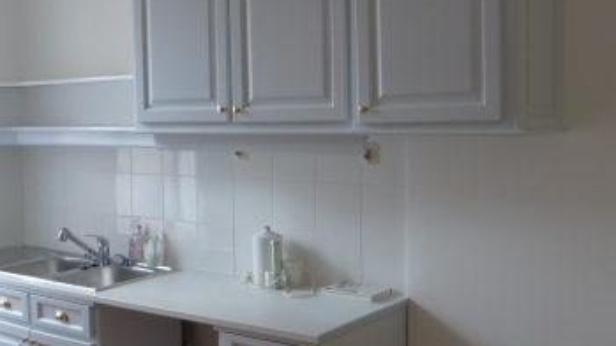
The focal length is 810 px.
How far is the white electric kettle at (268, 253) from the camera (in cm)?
328.9
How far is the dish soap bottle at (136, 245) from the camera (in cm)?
381.2
